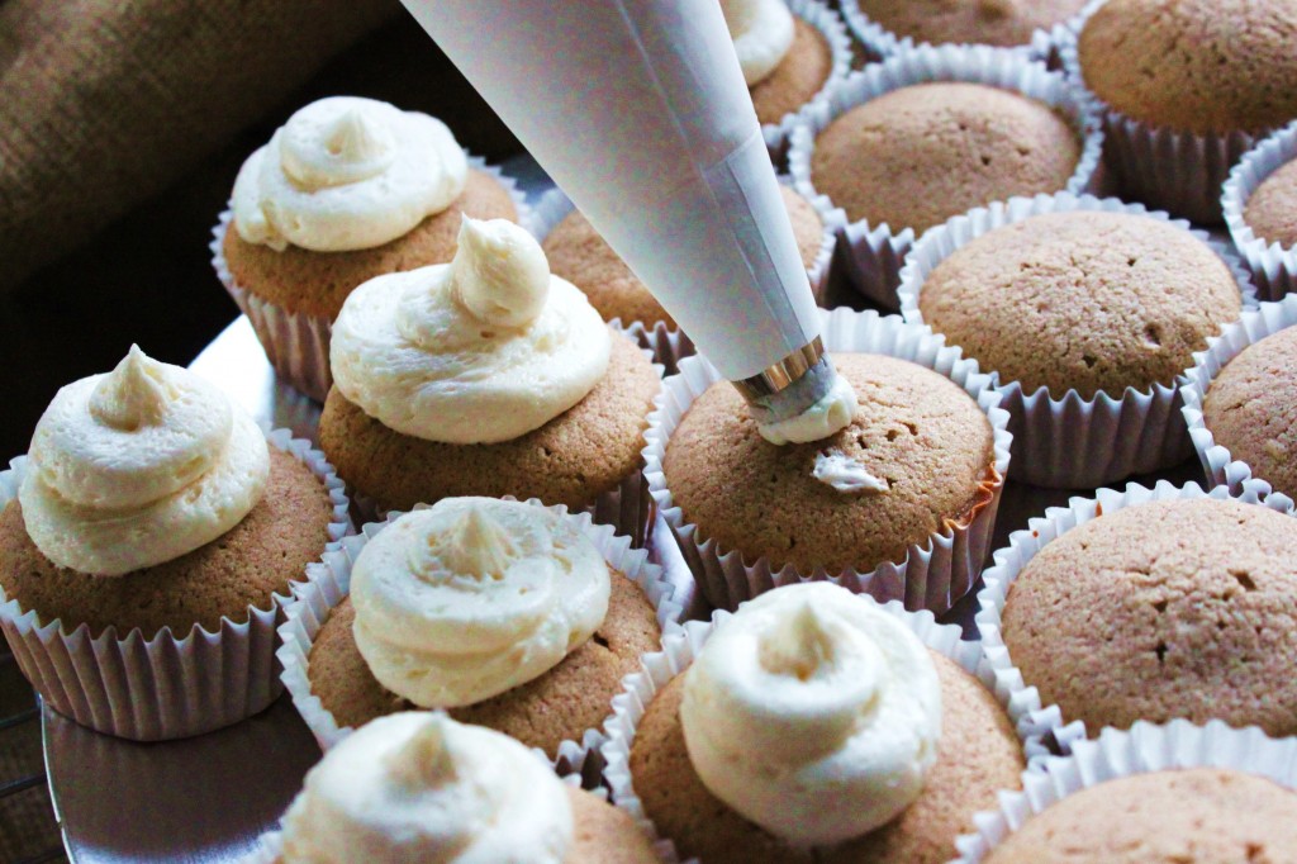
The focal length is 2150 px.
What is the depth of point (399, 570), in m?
0.380
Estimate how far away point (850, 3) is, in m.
0.568
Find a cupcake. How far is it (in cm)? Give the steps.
Position in the image: (443, 802)
Edge pixels: (300, 794), (635, 825)
Apparent size = sqrt((635 - 300)^2 + (825 - 794)^2) = 336 px
Physical size ≈ 5.1 cm
Distance = focal length * physical size / apparent size = 2150 * 5.1 / 336 = 32.6 cm
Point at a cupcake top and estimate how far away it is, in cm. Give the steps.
Position in the image: (823, 487)
Edge pixels: (673, 494), (992, 447)
Apparent size = sqrt((992 - 673)^2 + (494 - 447)^2) = 322 px
Physical size ≈ 6.2 cm
Distance = focal length * physical size / apparent size = 2150 * 6.2 / 322 = 41.4 cm
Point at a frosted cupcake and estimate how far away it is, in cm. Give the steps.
Position in the image: (488, 385)
Edge pixels: (332, 352), (646, 422)
Apparent size = sqrt((646 - 332)^2 + (422 - 352)^2) = 322 px
Physical size ≈ 6.4 cm
Distance = focal length * physical size / apparent size = 2150 * 6.4 / 322 = 42.7 cm
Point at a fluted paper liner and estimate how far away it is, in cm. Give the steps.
Position in the image: (699, 636)
Edge pixels: (606, 725), (1018, 687)
Apparent size = sqrt((1018 - 606)^2 + (725 - 687)^2) = 414 px
Physical size ≈ 7.3 cm
Distance = focal length * physical size / apparent size = 2150 * 7.3 / 414 = 37.9 cm
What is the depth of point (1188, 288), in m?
0.447
